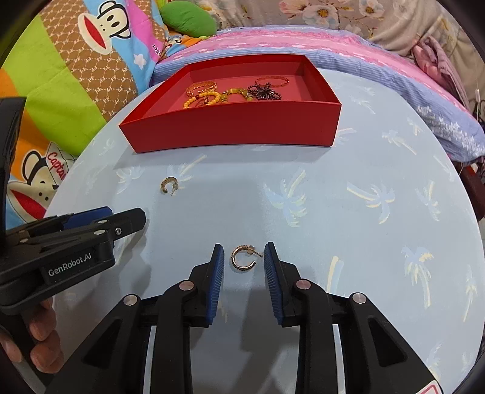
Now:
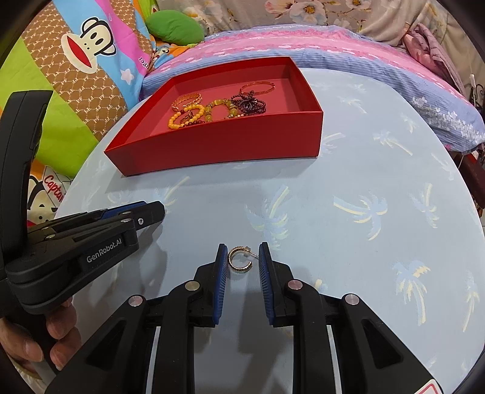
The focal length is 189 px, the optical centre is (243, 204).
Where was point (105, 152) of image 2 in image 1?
[120, 126]
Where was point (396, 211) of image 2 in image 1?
[402, 201]
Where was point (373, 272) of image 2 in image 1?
[384, 253]
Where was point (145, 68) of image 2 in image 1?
[158, 55]
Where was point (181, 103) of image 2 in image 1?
[195, 89]
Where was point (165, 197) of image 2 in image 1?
[181, 173]
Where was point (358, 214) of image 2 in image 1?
[369, 200]
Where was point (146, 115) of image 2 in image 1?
[162, 96]
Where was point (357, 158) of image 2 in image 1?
[367, 152]
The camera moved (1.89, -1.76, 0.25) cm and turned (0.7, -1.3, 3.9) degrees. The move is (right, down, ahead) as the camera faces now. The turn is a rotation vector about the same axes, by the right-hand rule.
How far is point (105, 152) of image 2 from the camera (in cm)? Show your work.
Same point in image 1: (120, 126)
Lens distortion: too large to triangulate
Estimated depth ≈ 17.5 cm
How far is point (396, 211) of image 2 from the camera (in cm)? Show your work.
Same point in image 1: (402, 201)
Lens distortion: too large to triangulate
Estimated depth ≈ 12.2 cm
